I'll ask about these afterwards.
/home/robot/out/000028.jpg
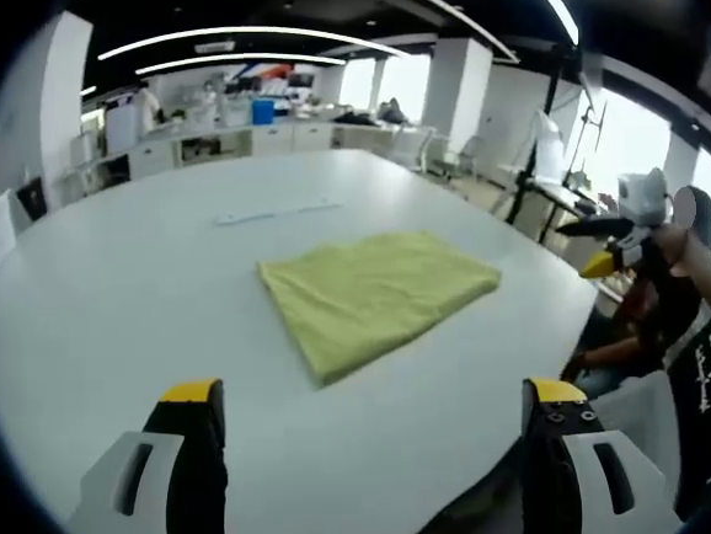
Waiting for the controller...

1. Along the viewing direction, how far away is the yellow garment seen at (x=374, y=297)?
35.8 cm.
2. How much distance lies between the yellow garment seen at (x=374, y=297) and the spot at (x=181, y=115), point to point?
538.0 cm.
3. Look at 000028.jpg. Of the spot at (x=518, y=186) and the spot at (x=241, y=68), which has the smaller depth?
The spot at (x=518, y=186).
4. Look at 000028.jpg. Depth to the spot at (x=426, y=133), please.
238.8 cm.
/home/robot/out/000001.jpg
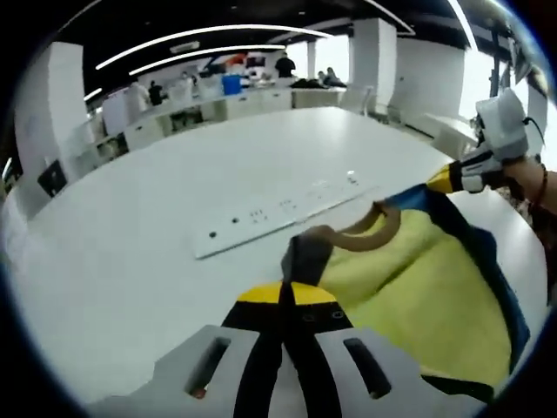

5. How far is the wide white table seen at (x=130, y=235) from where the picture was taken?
20.1 cm.
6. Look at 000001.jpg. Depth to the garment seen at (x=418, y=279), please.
13.8 cm.
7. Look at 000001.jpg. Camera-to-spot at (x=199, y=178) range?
30.9 cm.
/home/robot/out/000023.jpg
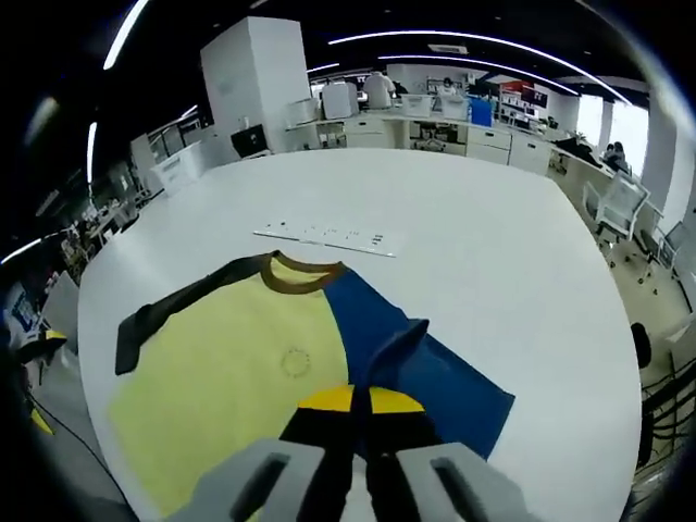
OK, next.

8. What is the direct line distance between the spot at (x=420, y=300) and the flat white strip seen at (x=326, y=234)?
20.5 cm.
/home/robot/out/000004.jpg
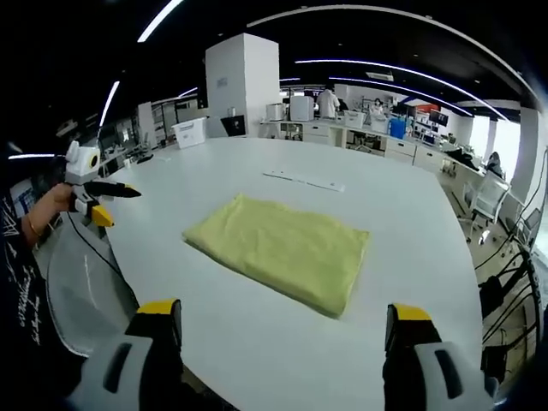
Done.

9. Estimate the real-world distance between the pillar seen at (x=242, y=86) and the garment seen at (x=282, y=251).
296.1 cm.
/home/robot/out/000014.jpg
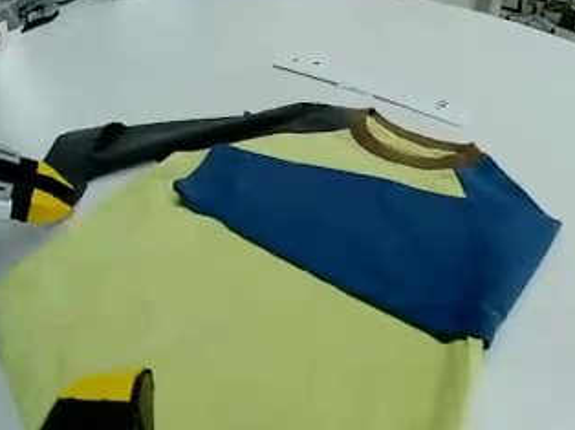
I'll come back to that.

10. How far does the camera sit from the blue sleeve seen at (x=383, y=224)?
28.9 cm.
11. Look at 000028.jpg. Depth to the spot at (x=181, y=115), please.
346.3 cm.
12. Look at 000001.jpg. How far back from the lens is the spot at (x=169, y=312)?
12.9 cm.
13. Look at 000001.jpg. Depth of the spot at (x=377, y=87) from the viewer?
293.5 cm.
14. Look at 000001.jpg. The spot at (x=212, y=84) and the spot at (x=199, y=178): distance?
189.9 cm.
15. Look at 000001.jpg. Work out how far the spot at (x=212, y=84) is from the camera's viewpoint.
157.6 cm.
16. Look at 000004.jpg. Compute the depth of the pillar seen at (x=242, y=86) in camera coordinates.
224.1 cm.
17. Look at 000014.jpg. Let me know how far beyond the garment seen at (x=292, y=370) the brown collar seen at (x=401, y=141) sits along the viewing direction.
15.6 cm.
